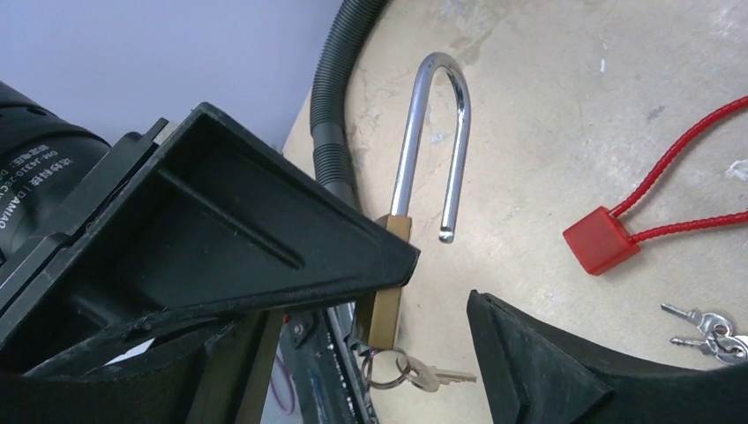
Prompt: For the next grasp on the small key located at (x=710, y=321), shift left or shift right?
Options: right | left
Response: right

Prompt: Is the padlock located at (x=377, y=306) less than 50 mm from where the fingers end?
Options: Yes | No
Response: Yes

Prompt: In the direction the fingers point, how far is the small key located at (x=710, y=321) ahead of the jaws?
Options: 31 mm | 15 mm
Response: 15 mm

